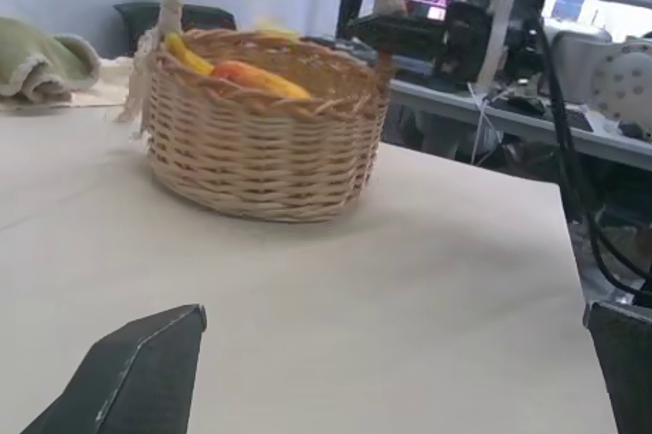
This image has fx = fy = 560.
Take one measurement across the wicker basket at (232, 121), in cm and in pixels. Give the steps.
True span ≈ 18.4 cm
Edges: (144, 110), (379, 141)
Span in the image = √((379 − 144)² + (141 − 110)²) = 237 px
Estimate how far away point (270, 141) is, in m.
0.390
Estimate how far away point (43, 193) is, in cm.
39.1
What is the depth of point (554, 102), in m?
0.389
